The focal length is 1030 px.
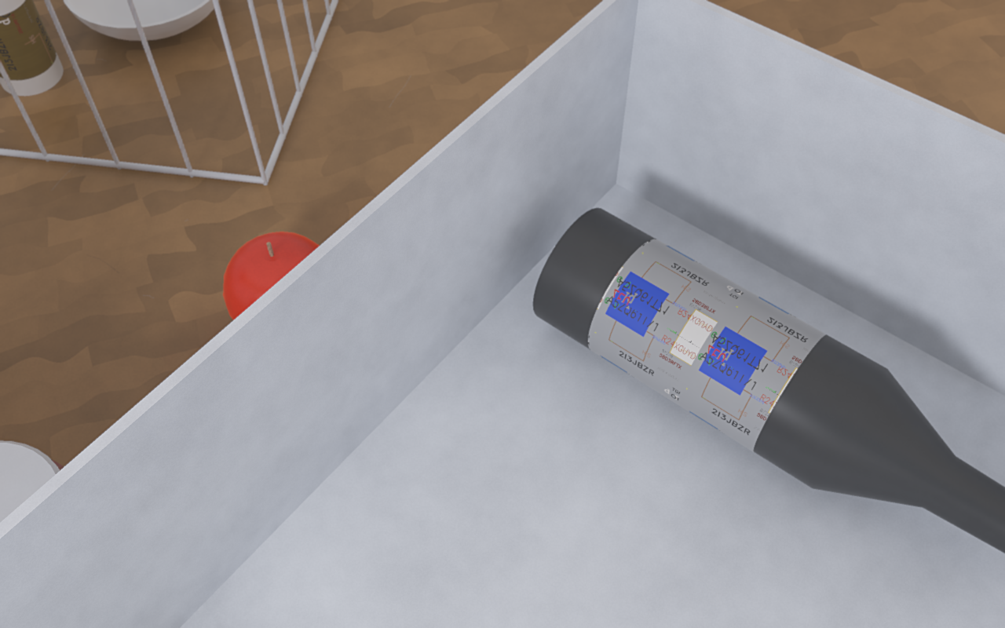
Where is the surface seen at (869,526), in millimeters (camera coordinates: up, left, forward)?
(-116, -201, 564)

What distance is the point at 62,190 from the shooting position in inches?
28.25

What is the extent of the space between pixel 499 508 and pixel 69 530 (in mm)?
234

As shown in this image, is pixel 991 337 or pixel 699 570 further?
pixel 991 337

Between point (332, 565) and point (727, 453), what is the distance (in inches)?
9.05

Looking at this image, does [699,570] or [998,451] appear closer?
[699,570]

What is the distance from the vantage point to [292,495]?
1.834 feet

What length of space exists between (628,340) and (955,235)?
0.18m

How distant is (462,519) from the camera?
0.57 metres

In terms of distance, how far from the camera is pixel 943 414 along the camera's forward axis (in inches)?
23.81

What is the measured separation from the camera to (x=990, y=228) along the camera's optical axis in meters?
0.54

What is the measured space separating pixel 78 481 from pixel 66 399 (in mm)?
235

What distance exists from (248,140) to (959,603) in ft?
1.79

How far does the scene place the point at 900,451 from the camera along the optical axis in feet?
1.71

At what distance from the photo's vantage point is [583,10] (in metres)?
0.83

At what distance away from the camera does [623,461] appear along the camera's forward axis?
1.929ft

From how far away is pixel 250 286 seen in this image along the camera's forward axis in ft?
1.95

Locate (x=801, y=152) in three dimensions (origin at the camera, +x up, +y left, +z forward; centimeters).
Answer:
(9.2, -17.1, 58.9)

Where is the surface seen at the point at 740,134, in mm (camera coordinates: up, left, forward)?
(106, -141, 610)

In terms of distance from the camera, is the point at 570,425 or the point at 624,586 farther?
the point at 570,425

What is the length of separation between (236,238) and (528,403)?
9.22 inches
